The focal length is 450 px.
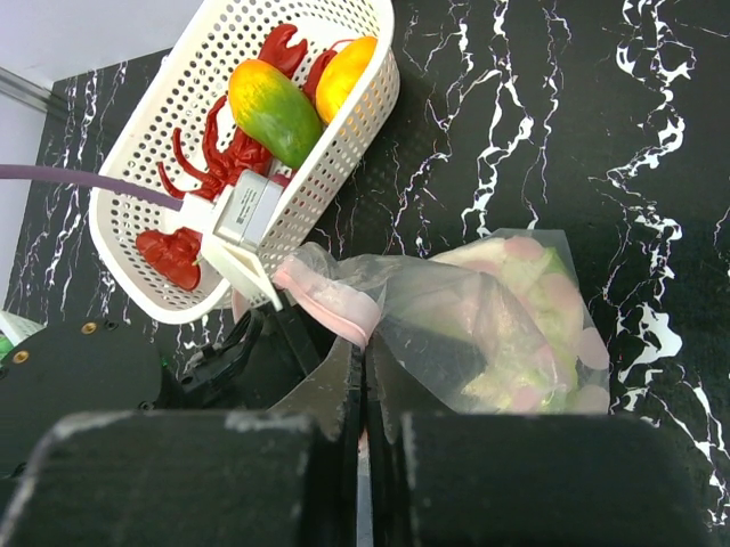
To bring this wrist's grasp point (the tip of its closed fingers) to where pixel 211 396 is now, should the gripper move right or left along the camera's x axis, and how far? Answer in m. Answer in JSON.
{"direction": "left", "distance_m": 0.071}

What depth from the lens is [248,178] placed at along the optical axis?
23.0cm

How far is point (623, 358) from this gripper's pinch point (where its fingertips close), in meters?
0.25

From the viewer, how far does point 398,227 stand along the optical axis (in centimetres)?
41.3

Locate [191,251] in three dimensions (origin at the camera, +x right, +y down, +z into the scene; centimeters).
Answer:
(-18.2, -2.8, 45.5)

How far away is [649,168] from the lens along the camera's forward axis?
1.090 ft

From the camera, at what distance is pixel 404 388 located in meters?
0.09

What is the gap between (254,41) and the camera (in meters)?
0.50

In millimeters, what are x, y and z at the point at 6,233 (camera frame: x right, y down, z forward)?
(-569, -71, 692)

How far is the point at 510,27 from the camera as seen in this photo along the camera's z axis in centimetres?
40.1

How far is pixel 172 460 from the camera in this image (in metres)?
0.03

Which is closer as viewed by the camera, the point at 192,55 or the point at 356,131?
the point at 356,131

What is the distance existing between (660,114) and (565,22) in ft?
0.39

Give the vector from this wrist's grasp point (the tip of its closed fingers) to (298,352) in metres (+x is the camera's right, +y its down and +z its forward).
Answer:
(-0.032, 0.016, 0.061)

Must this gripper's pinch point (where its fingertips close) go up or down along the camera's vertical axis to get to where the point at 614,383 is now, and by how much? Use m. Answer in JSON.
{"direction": "down", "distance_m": 0.056}

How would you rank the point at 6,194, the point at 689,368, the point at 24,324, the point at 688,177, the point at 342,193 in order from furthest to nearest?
the point at 6,194 > the point at 24,324 > the point at 342,193 > the point at 688,177 > the point at 689,368

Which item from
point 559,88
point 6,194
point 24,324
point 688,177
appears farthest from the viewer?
point 6,194

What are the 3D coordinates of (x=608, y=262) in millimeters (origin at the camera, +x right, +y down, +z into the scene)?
(179, -12, 333)

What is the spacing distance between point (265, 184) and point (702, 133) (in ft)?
1.03

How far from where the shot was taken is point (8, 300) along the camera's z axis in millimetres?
672

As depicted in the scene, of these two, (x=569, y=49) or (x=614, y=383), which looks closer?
(x=614, y=383)

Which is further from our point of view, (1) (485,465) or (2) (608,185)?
(2) (608,185)

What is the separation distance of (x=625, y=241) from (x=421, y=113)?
0.21 m

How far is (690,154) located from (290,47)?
368 millimetres

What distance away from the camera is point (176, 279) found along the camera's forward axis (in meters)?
0.45

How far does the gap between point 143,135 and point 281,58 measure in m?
0.17

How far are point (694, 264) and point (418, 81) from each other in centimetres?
28.4
